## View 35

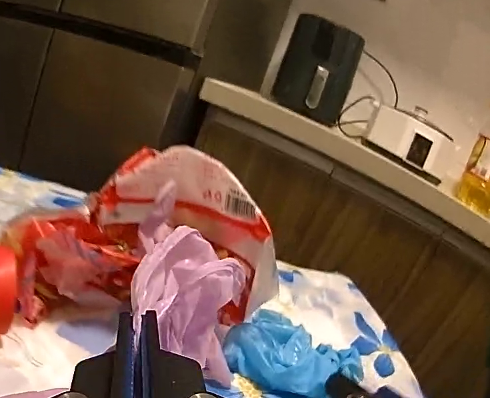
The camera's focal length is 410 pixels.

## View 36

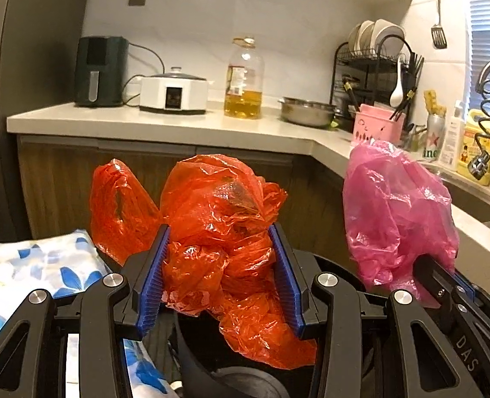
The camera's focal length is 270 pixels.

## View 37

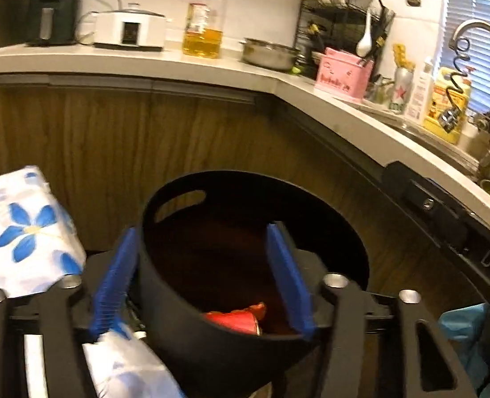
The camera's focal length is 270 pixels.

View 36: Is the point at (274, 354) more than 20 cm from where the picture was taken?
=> No.
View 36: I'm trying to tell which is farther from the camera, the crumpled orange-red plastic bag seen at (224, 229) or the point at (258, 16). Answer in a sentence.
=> Of the pair the crumpled orange-red plastic bag seen at (224, 229) and the point at (258, 16), the one farther out is the point at (258, 16).
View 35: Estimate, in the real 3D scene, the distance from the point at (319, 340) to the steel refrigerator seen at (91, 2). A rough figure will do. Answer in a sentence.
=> The distance separating the point at (319, 340) and the steel refrigerator seen at (91, 2) is roughly 83 cm.
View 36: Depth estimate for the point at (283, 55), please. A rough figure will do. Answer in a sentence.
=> The image puts the point at (283, 55) at a depth of 116 cm.
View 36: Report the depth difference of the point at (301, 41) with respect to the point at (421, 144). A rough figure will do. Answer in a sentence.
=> The depth offset of the point at (301, 41) relative to the point at (421, 144) is 24 cm.
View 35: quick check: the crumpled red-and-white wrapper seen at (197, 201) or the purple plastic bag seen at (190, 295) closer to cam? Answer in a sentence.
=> Measured from the camera, the closer of the crumpled red-and-white wrapper seen at (197, 201) and the purple plastic bag seen at (190, 295) is the purple plastic bag.
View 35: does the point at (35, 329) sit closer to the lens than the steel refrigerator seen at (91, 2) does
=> Yes.
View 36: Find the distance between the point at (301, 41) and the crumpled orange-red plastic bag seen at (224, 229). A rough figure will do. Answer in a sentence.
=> The direct distance between the point at (301, 41) and the crumpled orange-red plastic bag seen at (224, 229) works out to 134 cm.
